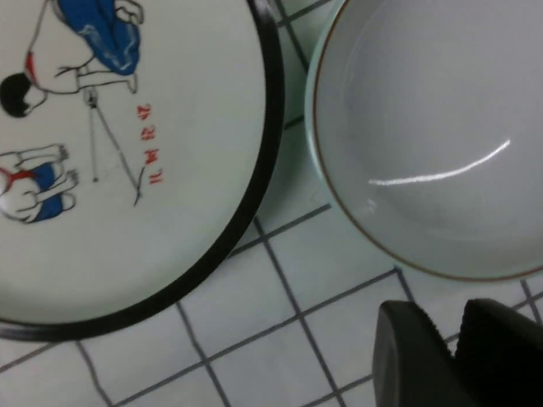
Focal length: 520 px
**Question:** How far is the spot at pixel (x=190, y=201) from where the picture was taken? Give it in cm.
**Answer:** Roughly 22.2 centimeters.

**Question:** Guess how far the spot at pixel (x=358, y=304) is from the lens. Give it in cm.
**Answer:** Roughly 23.9 centimeters.

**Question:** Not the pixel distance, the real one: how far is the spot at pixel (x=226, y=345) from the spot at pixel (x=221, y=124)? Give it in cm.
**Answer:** Roughly 10.1 centimeters.

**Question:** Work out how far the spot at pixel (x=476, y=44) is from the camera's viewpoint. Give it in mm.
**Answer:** Roughly 230 millimeters.

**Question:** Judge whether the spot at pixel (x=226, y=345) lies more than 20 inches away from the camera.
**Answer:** No.

